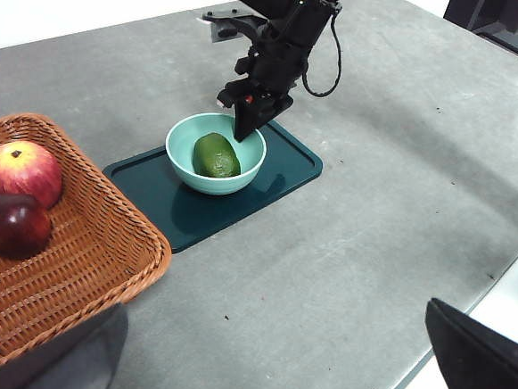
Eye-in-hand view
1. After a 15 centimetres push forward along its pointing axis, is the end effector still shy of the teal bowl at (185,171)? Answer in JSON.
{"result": true}
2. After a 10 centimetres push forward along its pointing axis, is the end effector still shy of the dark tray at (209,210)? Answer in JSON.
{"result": true}
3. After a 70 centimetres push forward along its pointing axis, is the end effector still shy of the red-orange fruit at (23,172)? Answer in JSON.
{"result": false}
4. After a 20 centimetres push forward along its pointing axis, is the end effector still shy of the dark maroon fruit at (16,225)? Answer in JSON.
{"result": true}
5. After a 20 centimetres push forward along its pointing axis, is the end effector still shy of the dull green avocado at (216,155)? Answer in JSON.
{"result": true}
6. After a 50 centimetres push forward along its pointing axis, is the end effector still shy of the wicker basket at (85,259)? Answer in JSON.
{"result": false}
